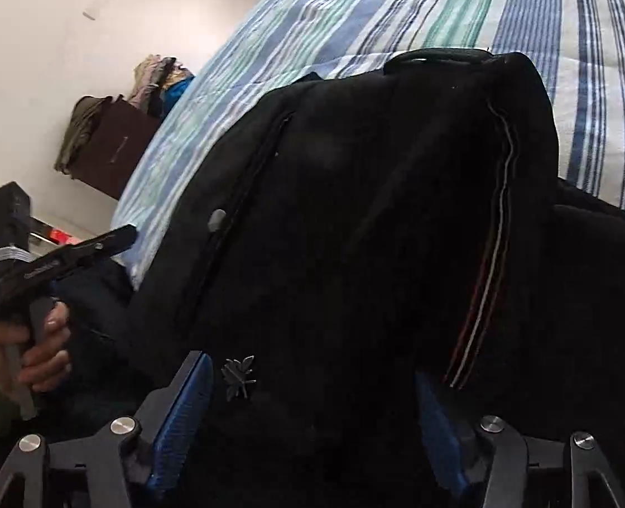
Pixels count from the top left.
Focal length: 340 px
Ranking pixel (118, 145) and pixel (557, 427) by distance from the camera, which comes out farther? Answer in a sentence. The farther one is pixel (118, 145).
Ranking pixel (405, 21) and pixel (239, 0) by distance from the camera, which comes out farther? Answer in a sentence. The farther one is pixel (239, 0).
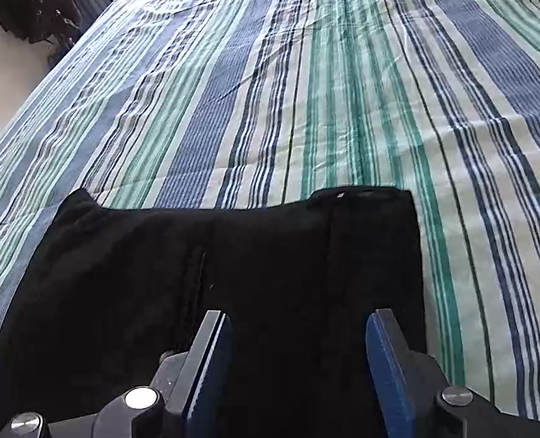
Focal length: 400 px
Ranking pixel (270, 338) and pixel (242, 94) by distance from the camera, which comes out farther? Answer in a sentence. The farther one is pixel (242, 94).
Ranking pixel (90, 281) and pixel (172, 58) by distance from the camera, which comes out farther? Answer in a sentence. The farther one is pixel (172, 58).
